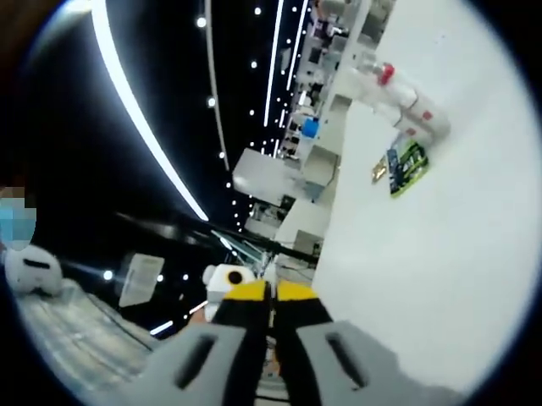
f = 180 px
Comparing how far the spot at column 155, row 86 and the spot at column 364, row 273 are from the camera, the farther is the spot at column 155, row 86.
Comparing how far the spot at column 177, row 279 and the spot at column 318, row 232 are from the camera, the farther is the spot at column 177, row 279.
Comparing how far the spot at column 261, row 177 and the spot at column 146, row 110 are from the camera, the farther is the spot at column 261, row 177.
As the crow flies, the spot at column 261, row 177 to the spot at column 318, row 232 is 9.9ft.
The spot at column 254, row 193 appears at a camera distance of 16.6ft.
